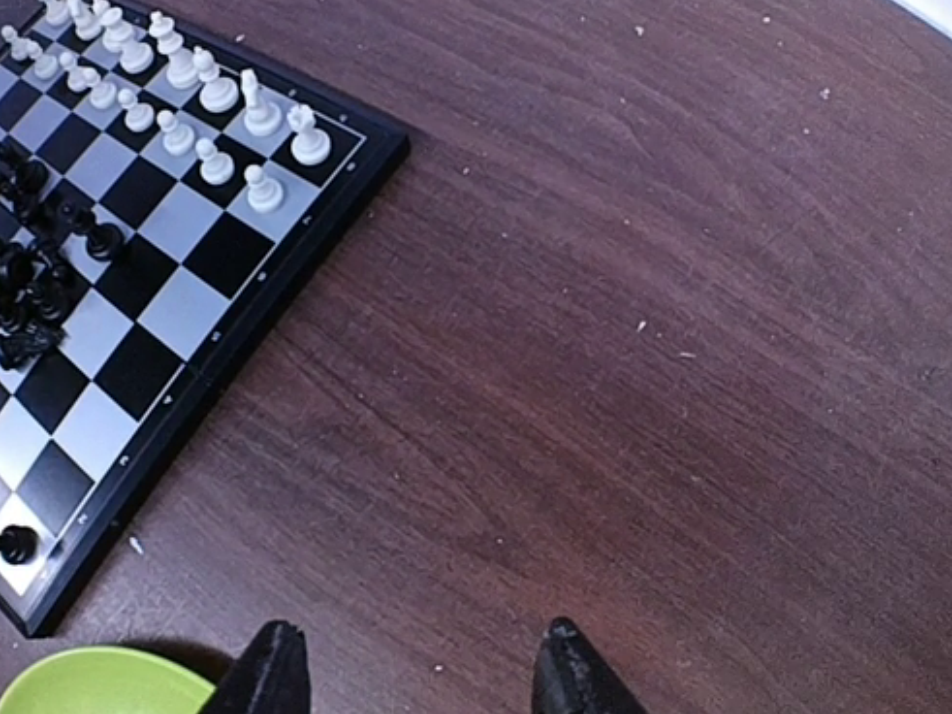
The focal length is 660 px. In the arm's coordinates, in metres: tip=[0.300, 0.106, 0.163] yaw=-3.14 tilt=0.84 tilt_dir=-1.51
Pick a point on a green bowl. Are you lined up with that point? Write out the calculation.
Green bowl: pixel (97, 705)
Where the gripper would land if it went straight down: (444, 606)
Gap right in the picture ≈ -0.144 m
Gap up in the picture ≈ -0.052 m
Picture right, in the arm's axes = (cos(yaw), sin(yaw)) = (cos(-3.14), sin(-3.14)) = (-1.000, -0.002)
Picture up, in the arm's axes = (-sin(yaw), cos(yaw)) = (0.002, -1.000)
Move = gap right · picture right + gap up · picture up = -0.144 · (-1.000, -0.002) + (-0.052) · (0.002, -1.000) = (0.144, 0.052) m
Goal = tip + move = (0.300, 0.106) + (0.144, 0.052) = (0.444, 0.158) m
Distance to move = √(0.144² + 0.052²) = 0.153 m
Lined up (within 0.02 m)? 0.153 ≥ 0.02, so no
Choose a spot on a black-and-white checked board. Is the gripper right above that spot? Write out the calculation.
Black-and-white checked board: pixel (55, 447)
Where the gripper would land if it went straight down: (444, 606)
Gap right in the picture ≈ -0.164 m
Gap up in the picture ≈ 0.058 m
Picture right, in the arm's axes = (cos(yaw), sin(yaw)) = (cos(-3.14), sin(-3.14)) = (-1.000, -0.002)
Picture up, in the arm's axes = (-sin(yaw), cos(yaw)) = (0.002, -1.000)
Move = gap right · picture right + gap up · picture up = -0.164 · (-1.000, -0.002) + 0.058 · (0.002, -1.000) = (0.164, -0.058) m
Goal = tip + move = (0.300, 0.106) + (0.164, -0.058) = (0.464, 0.048) m
Distance to move = √(0.164² + (-0.058)²) = 0.174 m
Lined up (within 0.02 m)? 0.174 ≥ 0.02, so no
